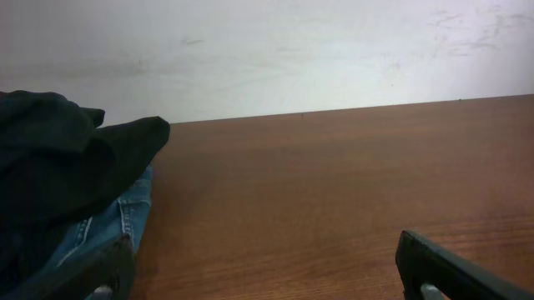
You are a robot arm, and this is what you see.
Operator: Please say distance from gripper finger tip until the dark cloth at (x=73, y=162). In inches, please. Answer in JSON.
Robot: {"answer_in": 8.3}
